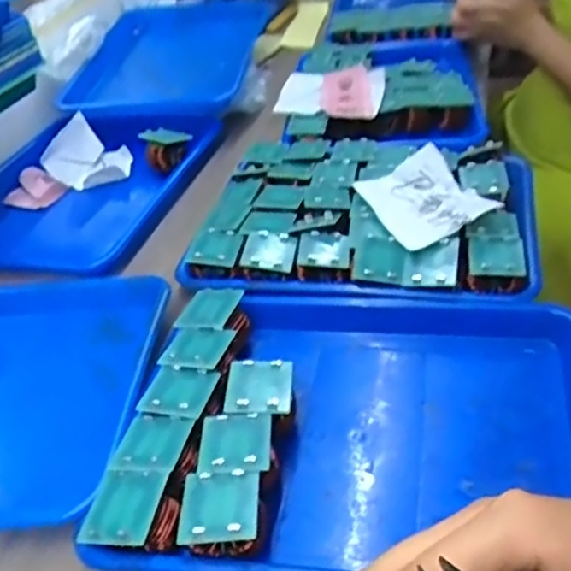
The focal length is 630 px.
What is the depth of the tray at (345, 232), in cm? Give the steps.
Edge pixels: (184, 255), (540, 269)
True size ~ 35.4 cm
Apparent size = sqrt((540 - 184)**2 + (269 - 255)**2) = 356 px
Distance from the camera = focal length * true size / apparent size = 630 * 35.4 / 356 = 62.6 cm
